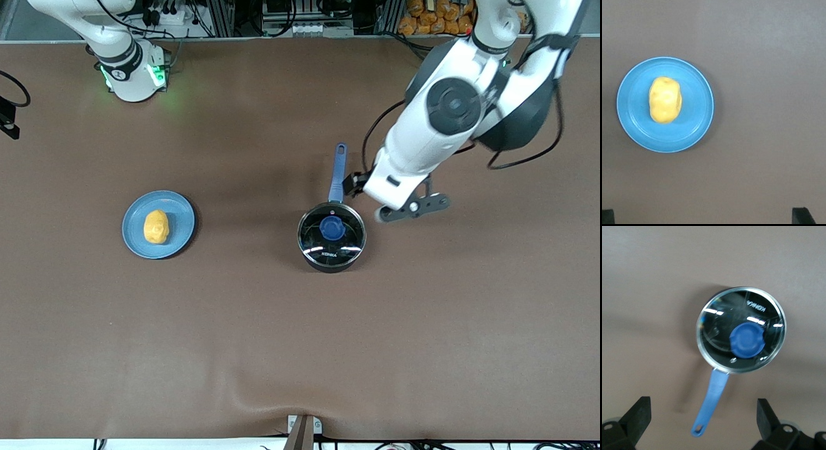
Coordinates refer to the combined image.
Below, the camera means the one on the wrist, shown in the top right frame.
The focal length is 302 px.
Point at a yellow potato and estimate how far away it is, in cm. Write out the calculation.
Position in the image: (664, 100)
Edge pixels: (665, 77), (665, 123)
Span in the image = 123 - 77 = 46 px
Actual span ~ 9.1 cm
Depth = focal length * actual span / span in the image = 302 * 9.1 / 46 = 59.7 cm
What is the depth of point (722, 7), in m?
0.606
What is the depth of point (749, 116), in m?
0.640
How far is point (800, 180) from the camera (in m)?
0.663
